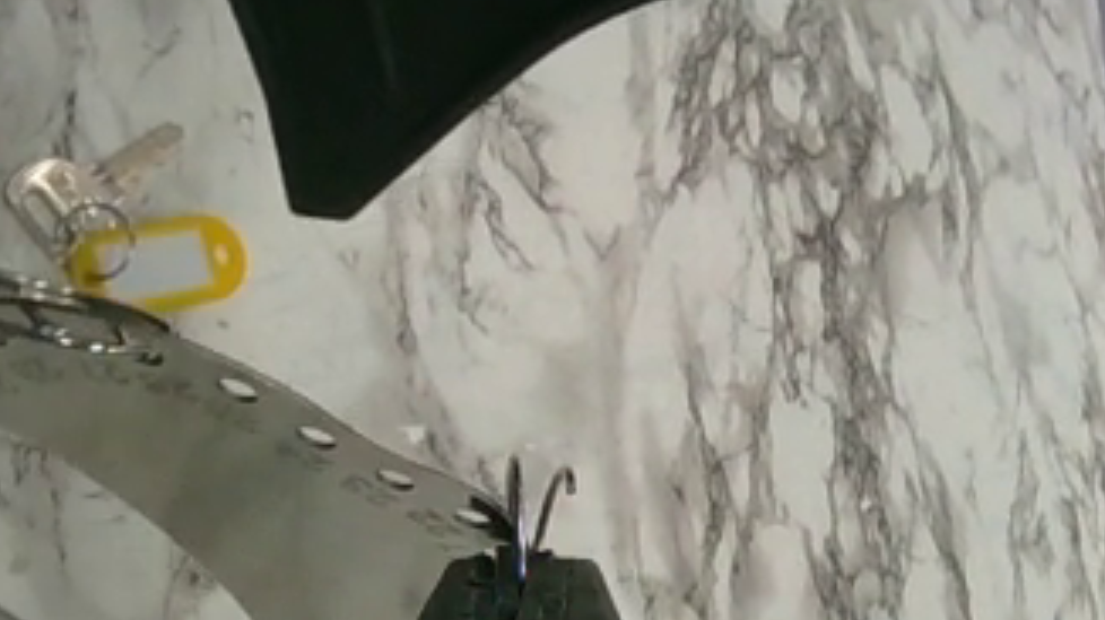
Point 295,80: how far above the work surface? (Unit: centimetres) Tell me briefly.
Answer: Its height is 11.2 cm.
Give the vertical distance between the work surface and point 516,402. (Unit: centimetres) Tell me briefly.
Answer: It's 0.0 cm up.
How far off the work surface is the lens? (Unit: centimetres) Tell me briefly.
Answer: The camera is at 29.0 cm.
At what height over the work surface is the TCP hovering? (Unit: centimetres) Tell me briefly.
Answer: I'd estimate 18.0 cm.
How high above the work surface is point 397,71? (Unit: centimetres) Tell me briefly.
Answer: It's 12.8 cm up.
